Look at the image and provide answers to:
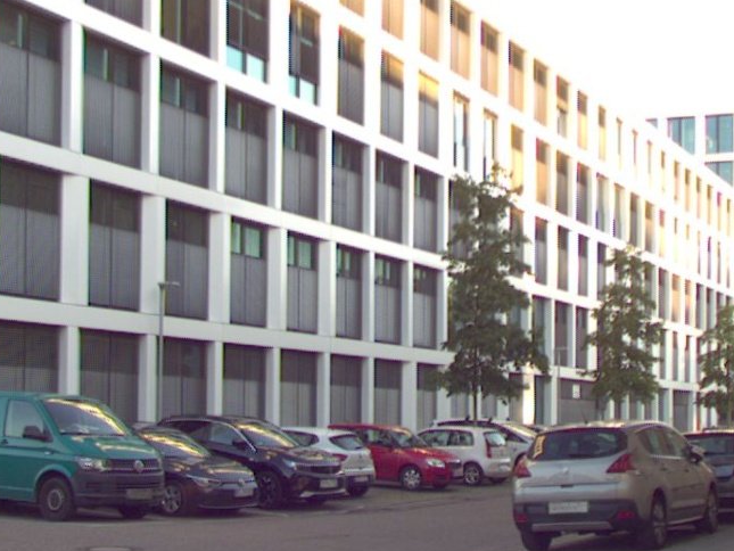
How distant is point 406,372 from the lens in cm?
3942

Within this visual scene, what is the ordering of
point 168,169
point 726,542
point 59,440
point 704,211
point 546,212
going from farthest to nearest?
point 704,211 > point 546,212 > point 168,169 > point 59,440 > point 726,542

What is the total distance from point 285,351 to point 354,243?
500 cm

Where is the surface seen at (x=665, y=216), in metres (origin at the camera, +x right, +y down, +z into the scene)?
(17.58, -3.31, 68.37)

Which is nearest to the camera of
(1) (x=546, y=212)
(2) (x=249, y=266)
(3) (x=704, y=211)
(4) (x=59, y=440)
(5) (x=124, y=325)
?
(4) (x=59, y=440)

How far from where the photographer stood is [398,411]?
38994mm

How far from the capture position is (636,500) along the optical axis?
1341 cm

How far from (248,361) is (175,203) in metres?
5.01

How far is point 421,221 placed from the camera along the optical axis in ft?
136

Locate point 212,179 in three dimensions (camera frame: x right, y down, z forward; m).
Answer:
(-4.16, -2.47, 30.70)

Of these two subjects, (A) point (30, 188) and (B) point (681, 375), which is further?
(B) point (681, 375)

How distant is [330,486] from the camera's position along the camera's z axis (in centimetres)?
2094

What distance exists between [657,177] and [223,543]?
56.7m

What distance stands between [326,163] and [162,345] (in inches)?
391

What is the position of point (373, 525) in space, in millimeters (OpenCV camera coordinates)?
(102, 3851, 17772)

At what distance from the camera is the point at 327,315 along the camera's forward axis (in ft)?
115

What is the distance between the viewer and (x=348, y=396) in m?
36.1

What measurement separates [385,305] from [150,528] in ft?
76.7

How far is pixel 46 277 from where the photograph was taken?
83.3 feet

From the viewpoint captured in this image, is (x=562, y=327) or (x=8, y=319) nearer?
(x=8, y=319)

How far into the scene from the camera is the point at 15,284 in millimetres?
24580

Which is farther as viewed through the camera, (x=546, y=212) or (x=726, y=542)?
(x=546, y=212)

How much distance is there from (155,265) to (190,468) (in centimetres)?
1021
